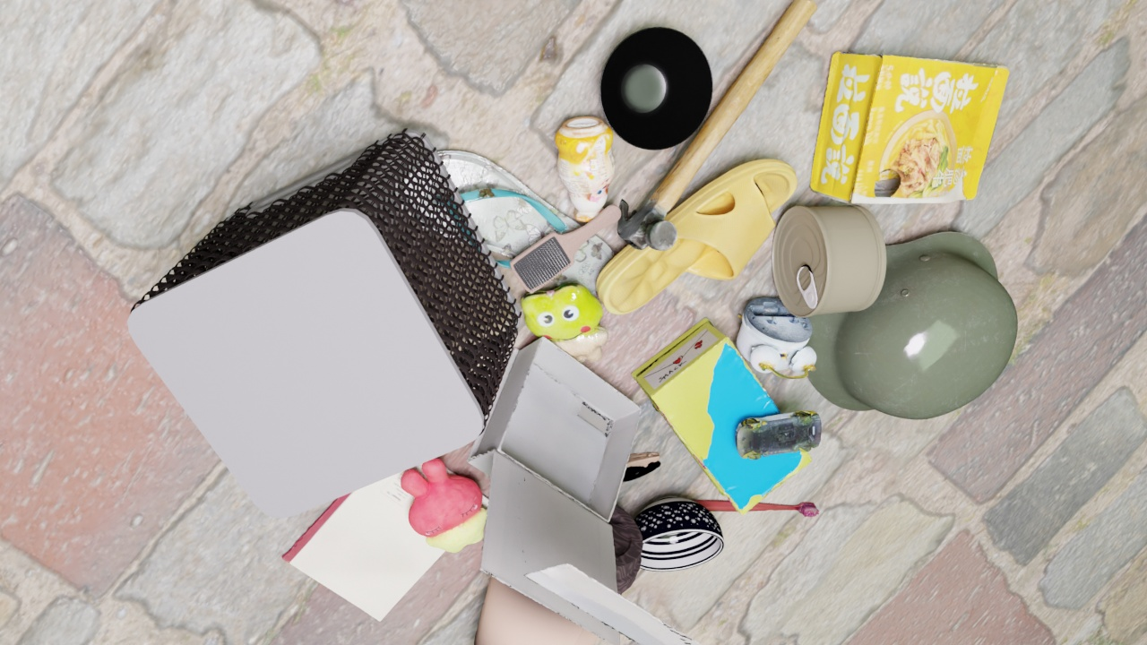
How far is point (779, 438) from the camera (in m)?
0.955
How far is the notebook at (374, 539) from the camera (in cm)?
99.6
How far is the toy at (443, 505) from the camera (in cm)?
97.1
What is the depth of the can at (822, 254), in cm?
94.7
